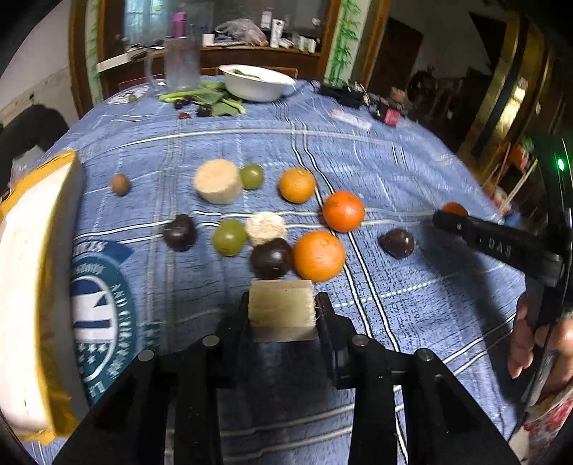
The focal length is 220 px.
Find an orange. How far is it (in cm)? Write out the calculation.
Location: (319, 254)
Endpoints: (293, 256), (345, 256)
Size in pixels = 345 - 293 = 52 px
Actual size: about 3.5 cm
Depth = focal length * actual size / size in pixels = 220 * 3.5 / 52 = 14.8 cm
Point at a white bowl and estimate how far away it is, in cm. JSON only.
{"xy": [271, 84], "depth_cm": 31.7}
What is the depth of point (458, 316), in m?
0.142
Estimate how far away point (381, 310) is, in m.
0.144
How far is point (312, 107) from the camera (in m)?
0.381
